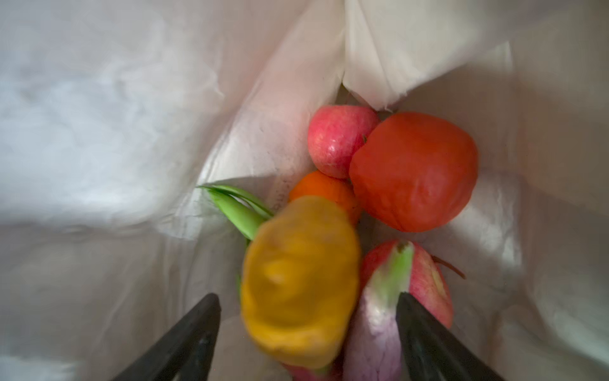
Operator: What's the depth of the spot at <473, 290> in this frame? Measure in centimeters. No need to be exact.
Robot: Its depth is about 14cm.
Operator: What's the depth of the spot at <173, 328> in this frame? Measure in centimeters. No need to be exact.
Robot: Its depth is about 7cm.
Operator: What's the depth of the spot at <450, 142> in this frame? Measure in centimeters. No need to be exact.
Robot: Its depth is about 12cm.
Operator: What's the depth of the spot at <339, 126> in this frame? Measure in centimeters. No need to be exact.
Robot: Its depth is about 15cm.
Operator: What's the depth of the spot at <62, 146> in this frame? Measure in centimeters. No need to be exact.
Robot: Its depth is about 6cm.
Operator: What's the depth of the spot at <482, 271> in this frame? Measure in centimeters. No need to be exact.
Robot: Its depth is about 14cm.
